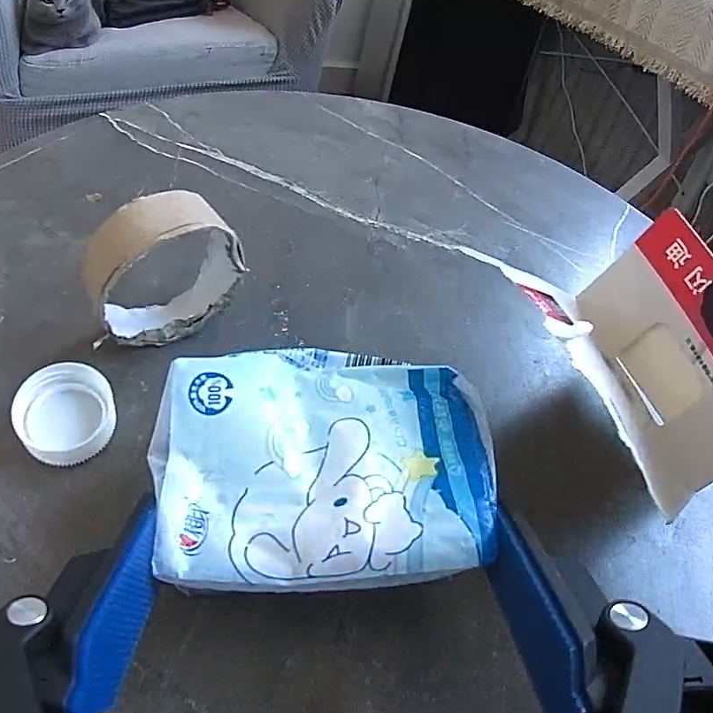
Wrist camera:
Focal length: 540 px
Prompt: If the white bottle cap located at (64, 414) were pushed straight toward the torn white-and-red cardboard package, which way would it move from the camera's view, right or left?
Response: right

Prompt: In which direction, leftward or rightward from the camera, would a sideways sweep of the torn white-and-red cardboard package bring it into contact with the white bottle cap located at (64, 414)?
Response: leftward

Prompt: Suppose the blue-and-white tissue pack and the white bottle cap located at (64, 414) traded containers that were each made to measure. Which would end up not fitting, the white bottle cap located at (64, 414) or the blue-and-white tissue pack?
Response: the blue-and-white tissue pack

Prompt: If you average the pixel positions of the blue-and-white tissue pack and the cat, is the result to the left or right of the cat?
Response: right

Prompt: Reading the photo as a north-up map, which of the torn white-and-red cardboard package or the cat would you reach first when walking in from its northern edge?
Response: the cat

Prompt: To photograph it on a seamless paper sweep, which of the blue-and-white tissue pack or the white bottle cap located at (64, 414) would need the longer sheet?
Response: the blue-and-white tissue pack

